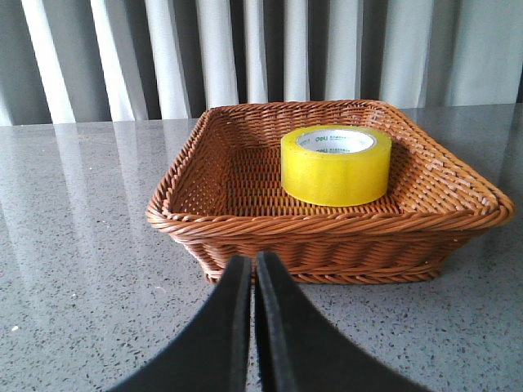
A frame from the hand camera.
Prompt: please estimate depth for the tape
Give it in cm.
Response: 36.2 centimeters from the camera.

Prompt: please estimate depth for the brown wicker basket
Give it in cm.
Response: 40.0 centimeters from the camera.

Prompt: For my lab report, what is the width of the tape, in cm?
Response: 10.5 centimeters, roughly.

